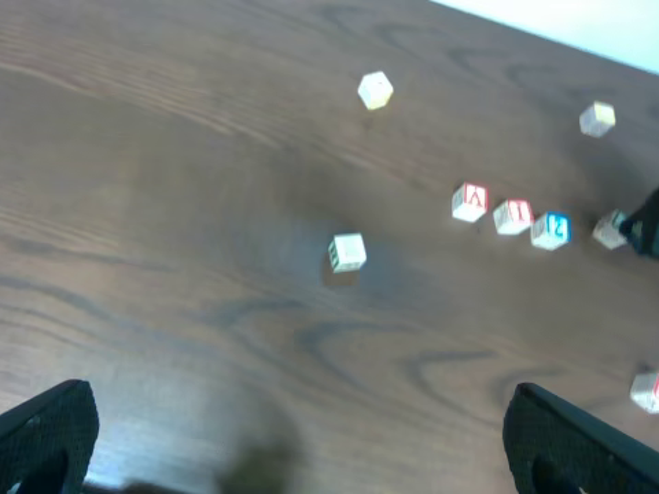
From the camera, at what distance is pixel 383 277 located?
0.499 metres

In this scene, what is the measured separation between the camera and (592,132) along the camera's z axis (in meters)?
0.660

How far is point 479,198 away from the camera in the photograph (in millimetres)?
533

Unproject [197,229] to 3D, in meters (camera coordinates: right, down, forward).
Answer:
(-0.142, -0.018, 0.468)

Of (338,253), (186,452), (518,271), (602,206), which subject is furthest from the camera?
(602,206)

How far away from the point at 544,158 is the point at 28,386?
65.6cm

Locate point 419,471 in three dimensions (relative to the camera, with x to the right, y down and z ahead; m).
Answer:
(0.085, 0.215, 0.431)

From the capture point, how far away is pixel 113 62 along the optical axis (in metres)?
0.522

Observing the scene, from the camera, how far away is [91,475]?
0.363 metres

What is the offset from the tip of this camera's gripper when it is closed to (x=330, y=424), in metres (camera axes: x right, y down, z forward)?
(0.008, 0.136, 0.332)

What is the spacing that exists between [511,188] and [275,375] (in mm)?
382

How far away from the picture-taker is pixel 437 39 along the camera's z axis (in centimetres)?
66.5

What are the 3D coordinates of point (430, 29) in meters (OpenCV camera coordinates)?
(0.148, -0.322, 0.669)

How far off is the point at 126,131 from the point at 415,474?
0.473m

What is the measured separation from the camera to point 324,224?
0.507 metres

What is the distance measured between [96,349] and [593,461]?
42.3cm

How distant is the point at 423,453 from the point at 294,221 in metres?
0.270

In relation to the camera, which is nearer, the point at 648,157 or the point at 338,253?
the point at 338,253

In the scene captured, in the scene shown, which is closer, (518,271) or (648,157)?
(518,271)

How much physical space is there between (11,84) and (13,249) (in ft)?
0.676

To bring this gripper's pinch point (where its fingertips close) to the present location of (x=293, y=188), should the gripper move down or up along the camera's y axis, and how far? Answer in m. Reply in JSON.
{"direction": "up", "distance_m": 0.101}

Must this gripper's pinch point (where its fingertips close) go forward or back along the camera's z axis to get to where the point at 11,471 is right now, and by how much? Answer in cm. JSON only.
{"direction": "back", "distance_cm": 2.9}

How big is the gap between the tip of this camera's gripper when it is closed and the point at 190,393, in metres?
0.350

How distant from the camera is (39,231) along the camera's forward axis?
0.427 meters

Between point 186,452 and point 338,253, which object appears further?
point 338,253

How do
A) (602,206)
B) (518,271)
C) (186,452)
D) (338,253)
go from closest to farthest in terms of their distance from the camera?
(186,452)
(338,253)
(518,271)
(602,206)

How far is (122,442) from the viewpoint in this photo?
1.239 ft
